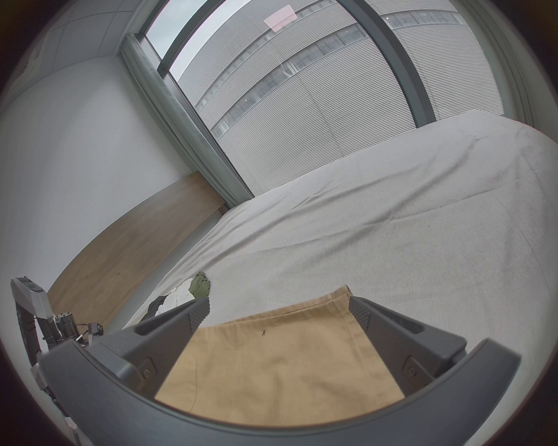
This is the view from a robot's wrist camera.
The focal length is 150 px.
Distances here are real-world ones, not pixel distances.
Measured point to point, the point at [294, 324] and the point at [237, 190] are 1.161 m apart.
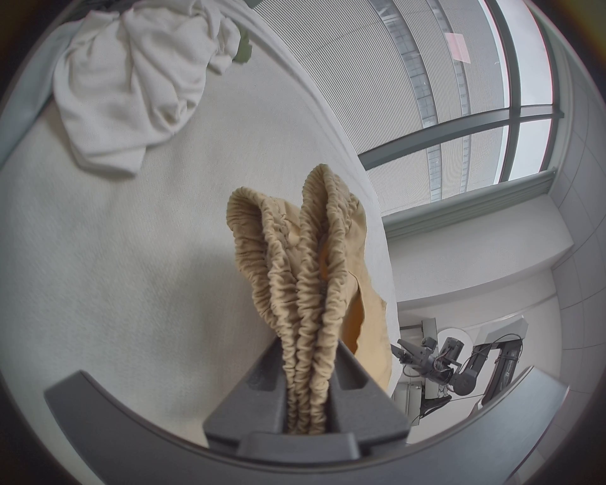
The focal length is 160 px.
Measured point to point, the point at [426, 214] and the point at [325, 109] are 1.488 m apart.
